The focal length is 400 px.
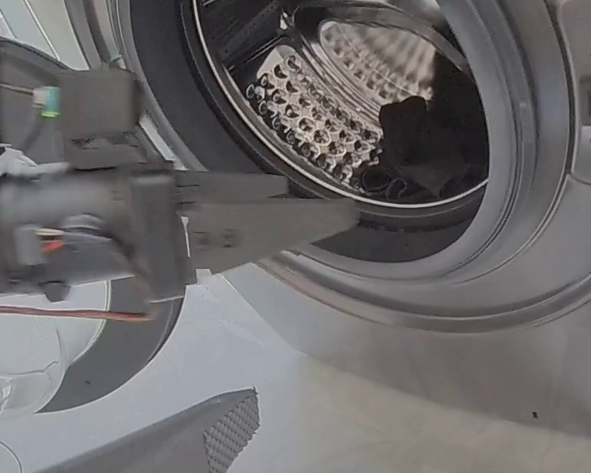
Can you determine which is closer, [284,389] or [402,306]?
[402,306]

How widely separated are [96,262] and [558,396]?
1.312 ft

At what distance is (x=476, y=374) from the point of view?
381 millimetres

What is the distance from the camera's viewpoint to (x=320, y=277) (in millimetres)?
405

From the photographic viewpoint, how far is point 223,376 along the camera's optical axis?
785 mm

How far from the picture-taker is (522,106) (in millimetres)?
145

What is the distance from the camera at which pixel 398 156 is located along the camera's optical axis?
1.266 feet

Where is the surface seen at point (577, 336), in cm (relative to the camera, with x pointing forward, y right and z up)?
(23.6, 19.6, -7.9)

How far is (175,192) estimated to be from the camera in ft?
0.533

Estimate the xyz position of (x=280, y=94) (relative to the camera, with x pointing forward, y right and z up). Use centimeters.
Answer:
(57.9, -2.8, 20.7)

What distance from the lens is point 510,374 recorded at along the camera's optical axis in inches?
13.29

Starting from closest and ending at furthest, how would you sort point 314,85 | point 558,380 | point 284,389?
point 558,380 → point 314,85 → point 284,389

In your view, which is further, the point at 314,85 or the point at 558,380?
the point at 314,85

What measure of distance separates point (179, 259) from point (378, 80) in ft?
1.536

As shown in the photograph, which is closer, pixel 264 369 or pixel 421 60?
pixel 421 60

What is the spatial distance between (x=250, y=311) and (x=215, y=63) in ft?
1.943

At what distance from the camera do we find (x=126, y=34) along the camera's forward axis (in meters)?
0.293

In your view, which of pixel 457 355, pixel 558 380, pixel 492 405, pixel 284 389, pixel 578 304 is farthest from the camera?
pixel 284 389

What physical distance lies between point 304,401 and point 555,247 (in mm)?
550

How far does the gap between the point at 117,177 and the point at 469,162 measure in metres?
0.292

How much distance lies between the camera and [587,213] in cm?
16.2

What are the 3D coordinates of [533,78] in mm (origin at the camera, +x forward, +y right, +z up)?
(135, 95, 65)

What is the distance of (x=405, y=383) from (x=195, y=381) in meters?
0.459
